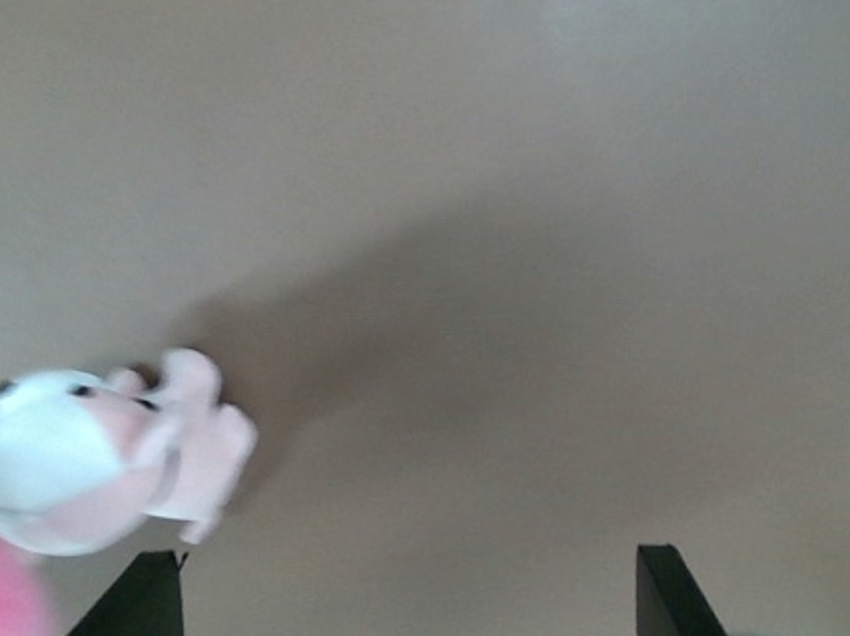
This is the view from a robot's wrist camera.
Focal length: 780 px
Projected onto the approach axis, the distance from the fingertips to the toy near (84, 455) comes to 27.4 cm.
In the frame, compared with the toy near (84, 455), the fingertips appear lower.
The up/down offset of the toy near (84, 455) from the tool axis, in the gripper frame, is 7.4 cm down.
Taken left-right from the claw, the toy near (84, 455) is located 20.3 cm left.
